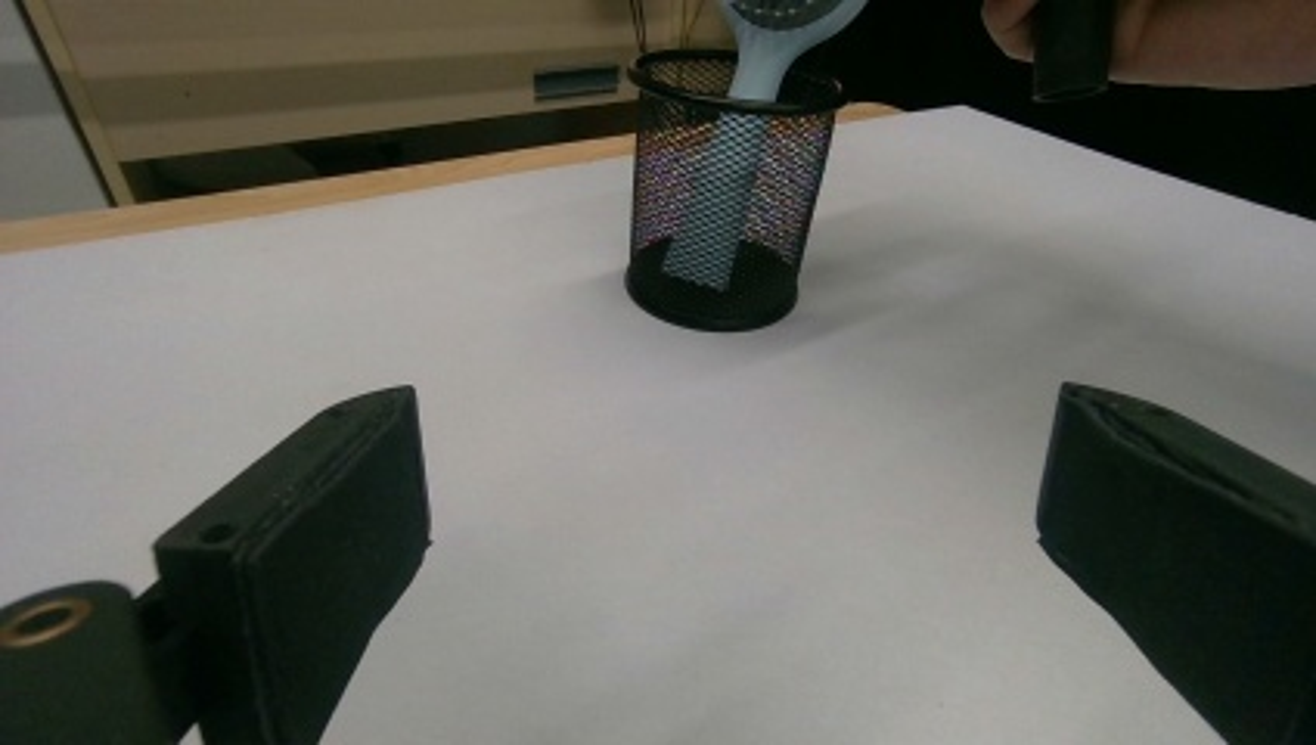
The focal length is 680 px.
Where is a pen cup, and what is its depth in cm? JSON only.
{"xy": [727, 150], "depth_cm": 25.4}
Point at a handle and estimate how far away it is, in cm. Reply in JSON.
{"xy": [1084, 66], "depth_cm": 24.5}
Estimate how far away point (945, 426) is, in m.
0.26
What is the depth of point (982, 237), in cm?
39.8
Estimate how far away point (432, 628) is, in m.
0.18
